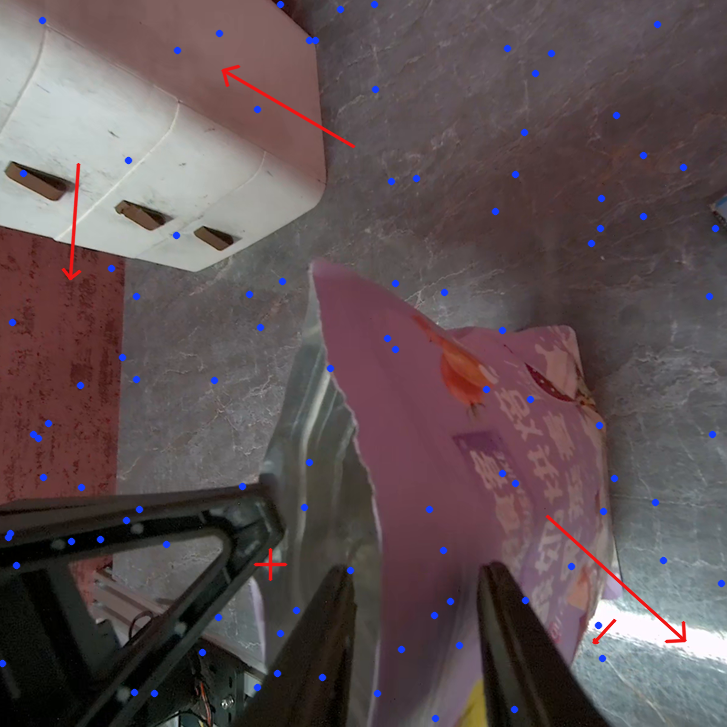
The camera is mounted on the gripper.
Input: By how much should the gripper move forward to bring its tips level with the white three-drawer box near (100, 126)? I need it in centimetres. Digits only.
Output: 27.0
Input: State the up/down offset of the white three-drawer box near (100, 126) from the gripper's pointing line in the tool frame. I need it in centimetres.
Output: 9.5 up
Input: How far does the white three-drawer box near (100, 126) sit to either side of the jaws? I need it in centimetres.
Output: 22.9 left
